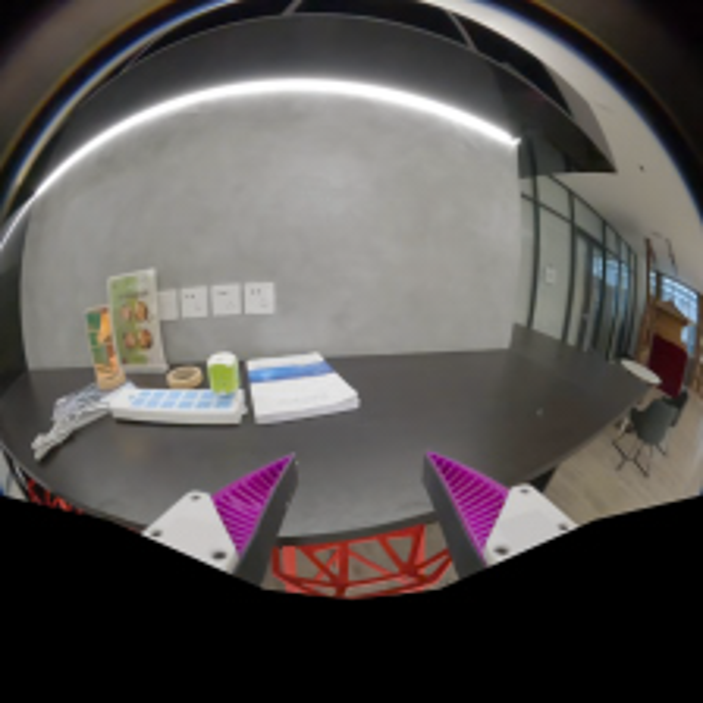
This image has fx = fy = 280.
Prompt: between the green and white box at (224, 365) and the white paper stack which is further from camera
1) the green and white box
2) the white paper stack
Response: 2

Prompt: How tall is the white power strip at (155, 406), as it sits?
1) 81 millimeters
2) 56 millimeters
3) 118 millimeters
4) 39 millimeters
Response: 4

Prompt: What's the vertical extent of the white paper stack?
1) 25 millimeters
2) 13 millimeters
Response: 1

